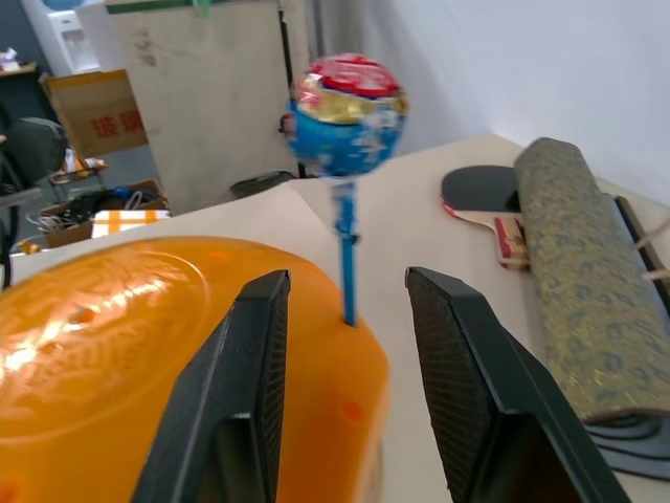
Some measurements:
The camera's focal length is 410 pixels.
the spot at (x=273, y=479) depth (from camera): 71 mm
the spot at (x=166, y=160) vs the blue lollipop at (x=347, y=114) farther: the spot at (x=166, y=160)
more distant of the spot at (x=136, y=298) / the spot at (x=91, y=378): the spot at (x=136, y=298)
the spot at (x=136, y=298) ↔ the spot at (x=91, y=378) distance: 29 mm
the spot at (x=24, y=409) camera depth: 104 mm
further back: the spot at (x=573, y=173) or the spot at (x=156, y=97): the spot at (x=156, y=97)
